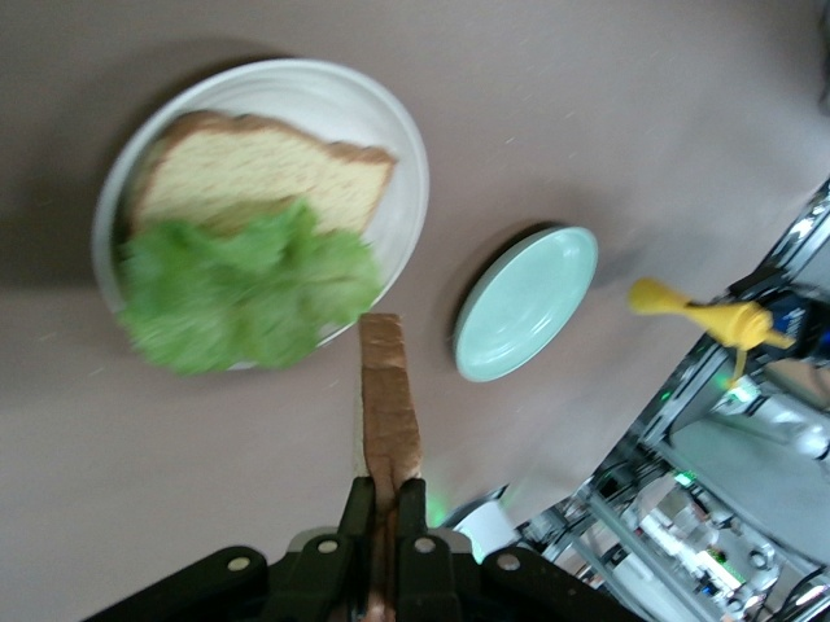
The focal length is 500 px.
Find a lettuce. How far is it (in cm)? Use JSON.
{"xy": [214, 301], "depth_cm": 27.8}
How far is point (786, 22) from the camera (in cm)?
58.6
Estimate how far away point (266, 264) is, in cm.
28.5
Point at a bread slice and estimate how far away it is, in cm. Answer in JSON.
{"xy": [217, 171], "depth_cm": 26.0}
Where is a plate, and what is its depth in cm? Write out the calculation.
Position in the image: (528, 294)
Edges: (458, 365), (590, 233)
Apparent size = sqrt((590 - 458)**2 + (365 - 233)**2) = 187 px
Real size ~ 20.1 cm
Depth = focal length * real size / apparent size = 500 * 20.1 / 187 = 53.7 cm
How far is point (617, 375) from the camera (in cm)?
107.4
